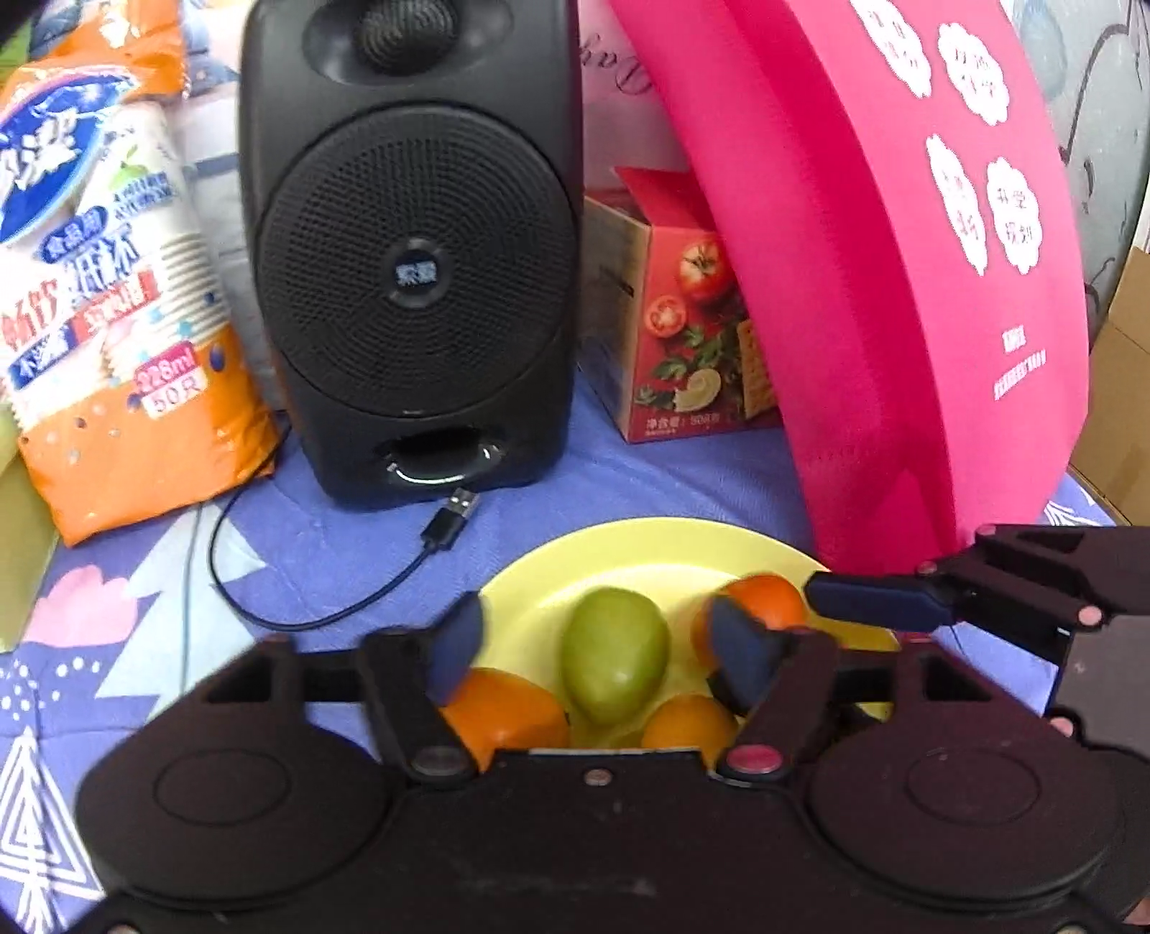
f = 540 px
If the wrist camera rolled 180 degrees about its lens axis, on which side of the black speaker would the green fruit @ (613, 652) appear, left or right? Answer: Left.
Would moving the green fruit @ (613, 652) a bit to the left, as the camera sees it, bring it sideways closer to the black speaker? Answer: Yes.
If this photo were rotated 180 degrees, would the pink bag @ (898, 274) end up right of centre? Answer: No.
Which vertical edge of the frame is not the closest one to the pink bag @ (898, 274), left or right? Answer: Left.
